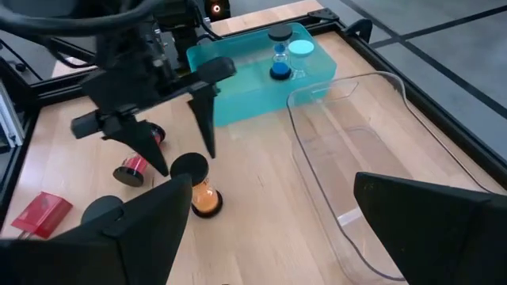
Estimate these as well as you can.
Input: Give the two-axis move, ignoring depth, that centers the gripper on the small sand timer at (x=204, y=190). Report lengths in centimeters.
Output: left by 7.3 / down by 12.3
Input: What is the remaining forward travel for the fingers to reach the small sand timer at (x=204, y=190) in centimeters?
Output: 19.6
